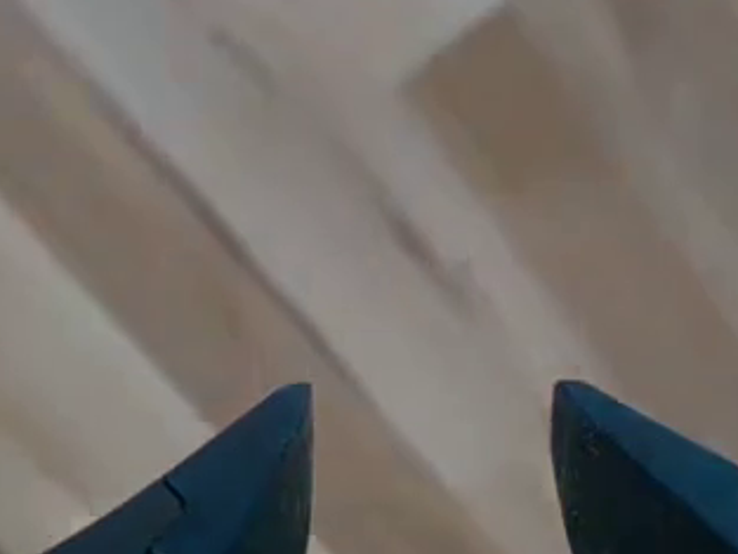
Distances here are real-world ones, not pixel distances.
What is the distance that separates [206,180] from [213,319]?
0.122ft

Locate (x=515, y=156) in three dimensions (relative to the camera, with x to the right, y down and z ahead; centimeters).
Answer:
(3.4, -2.8, 17.8)

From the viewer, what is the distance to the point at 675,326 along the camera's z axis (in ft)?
0.62

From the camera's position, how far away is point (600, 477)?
0.09m

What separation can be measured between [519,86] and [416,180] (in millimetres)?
32

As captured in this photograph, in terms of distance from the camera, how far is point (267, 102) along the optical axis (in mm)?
179

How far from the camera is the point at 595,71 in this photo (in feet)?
0.56

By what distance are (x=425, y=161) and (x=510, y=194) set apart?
0.070 feet

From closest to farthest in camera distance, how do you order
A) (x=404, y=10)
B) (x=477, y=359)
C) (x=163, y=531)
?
(x=163, y=531)
(x=404, y=10)
(x=477, y=359)

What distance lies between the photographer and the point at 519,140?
17.6 centimetres

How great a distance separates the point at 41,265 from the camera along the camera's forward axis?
0.658 feet

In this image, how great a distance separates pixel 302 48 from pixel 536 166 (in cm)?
6.0

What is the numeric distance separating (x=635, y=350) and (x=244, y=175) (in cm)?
10.6

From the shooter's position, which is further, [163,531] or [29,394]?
[29,394]

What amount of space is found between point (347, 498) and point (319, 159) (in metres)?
0.10

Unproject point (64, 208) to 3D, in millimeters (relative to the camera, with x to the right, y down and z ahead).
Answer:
(-77, -17, 194)

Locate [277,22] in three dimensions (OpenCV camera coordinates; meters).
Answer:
(-0.021, -0.057, 0.173)

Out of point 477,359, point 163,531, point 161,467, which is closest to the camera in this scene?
point 163,531

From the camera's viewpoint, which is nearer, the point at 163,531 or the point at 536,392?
the point at 163,531

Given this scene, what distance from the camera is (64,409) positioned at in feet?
0.71

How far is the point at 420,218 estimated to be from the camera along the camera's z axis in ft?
0.61

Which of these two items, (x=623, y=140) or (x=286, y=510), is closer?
(x=286, y=510)

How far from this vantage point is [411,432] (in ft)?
0.68
